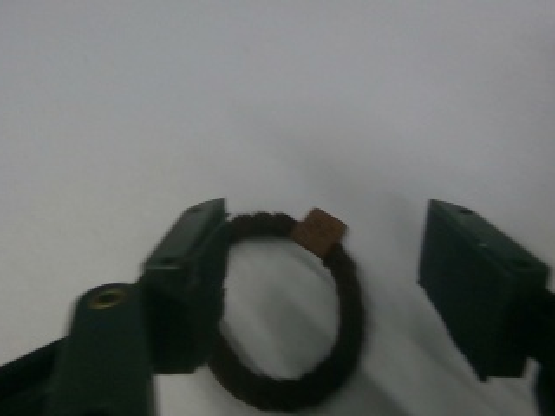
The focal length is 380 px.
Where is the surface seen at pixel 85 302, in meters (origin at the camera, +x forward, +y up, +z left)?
(0.065, -0.016, 0.033)

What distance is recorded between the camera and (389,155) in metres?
0.148

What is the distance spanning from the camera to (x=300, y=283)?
0.414 feet

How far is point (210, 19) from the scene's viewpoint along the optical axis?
0.203 metres

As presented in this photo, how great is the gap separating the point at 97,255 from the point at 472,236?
124 mm

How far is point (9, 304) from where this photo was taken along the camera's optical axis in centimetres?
13.4

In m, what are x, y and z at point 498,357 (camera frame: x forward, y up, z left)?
(0.069, -0.028, -0.041)

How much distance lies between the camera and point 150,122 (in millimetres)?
170

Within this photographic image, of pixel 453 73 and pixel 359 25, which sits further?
pixel 359 25

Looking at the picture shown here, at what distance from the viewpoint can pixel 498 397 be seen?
0.103 m

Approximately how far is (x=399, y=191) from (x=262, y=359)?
0.076 meters

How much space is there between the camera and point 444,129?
0.496ft

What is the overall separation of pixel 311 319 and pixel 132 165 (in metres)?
0.097

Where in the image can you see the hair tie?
(352, 300)

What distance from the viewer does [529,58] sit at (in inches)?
6.51

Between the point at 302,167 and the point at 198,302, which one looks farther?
the point at 302,167

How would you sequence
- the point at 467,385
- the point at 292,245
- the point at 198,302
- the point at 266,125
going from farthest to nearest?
the point at 266,125 > the point at 292,245 > the point at 467,385 > the point at 198,302

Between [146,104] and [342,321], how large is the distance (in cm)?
13.0
